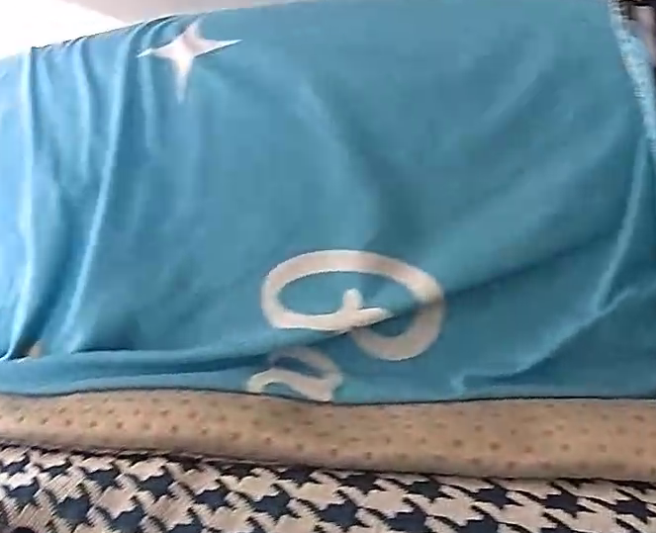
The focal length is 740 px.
Prompt: Is the spot at pixel (561, 428) less than 0.42 meters out from the lens?
Response: Yes

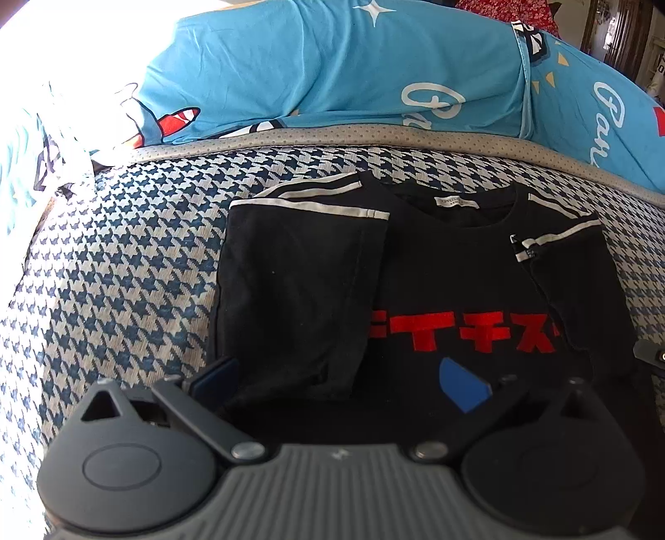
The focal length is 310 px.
Prompt: Is the spot at pixel (398, 305) less than 0.3 meters out from the lens?
Response: Yes

